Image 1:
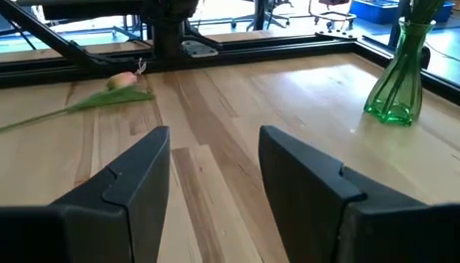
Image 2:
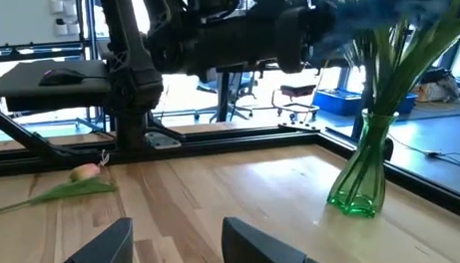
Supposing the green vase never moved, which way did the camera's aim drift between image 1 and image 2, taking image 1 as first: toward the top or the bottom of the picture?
The top.
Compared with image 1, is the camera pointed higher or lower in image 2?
Higher.
